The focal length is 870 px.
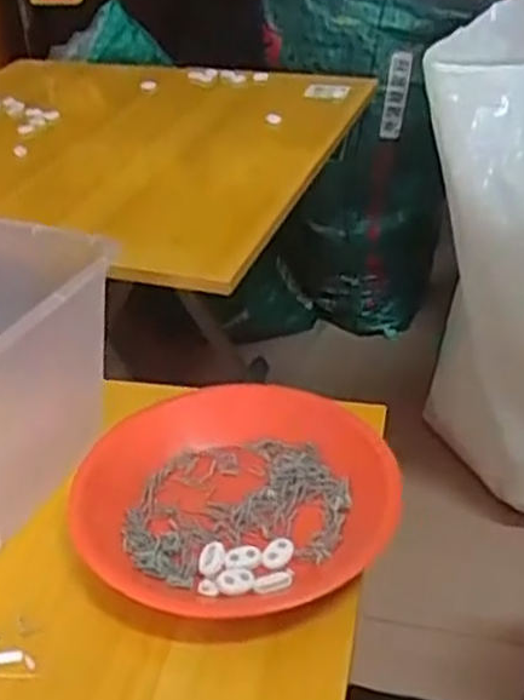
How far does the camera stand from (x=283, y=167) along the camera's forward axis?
1.334m

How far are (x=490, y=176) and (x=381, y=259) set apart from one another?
1.838 ft

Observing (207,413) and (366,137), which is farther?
(366,137)

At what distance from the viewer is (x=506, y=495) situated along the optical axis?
1.198 metres

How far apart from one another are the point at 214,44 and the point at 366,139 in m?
0.301

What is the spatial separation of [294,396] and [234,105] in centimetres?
75.9

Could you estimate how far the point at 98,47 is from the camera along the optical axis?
1351 mm

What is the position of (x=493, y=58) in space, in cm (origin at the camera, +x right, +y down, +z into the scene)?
(23.0, -28.9, 86.5)

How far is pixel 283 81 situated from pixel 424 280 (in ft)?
1.538

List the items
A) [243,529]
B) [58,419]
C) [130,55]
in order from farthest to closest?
1. [130,55]
2. [58,419]
3. [243,529]

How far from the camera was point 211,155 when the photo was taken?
54.06 inches

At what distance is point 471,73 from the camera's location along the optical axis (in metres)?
0.851

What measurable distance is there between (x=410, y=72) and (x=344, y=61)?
0.391 ft

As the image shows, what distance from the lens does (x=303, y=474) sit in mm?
560

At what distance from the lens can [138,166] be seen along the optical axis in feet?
4.854

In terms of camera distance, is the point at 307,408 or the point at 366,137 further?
the point at 366,137

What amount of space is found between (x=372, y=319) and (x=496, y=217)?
619 millimetres

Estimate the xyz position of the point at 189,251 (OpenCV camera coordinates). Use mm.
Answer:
(-135, -183, 1611)

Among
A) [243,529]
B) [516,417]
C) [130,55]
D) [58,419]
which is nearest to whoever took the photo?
[243,529]

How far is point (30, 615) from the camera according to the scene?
18.83 inches

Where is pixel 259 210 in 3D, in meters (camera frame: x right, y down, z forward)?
(-0.004, -0.235, 1.458)

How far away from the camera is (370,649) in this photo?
1.046 metres

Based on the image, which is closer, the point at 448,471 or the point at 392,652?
the point at 392,652
